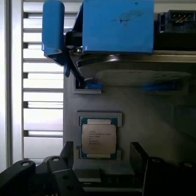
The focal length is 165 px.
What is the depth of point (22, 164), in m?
0.096
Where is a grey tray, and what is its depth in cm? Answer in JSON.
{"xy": [152, 118], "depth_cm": 21.0}
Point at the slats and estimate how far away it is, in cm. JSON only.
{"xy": [41, 122], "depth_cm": 22.1}
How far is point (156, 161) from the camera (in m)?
0.105
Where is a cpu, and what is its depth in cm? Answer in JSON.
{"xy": [99, 139], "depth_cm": 19.7}
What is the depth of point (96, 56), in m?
0.071
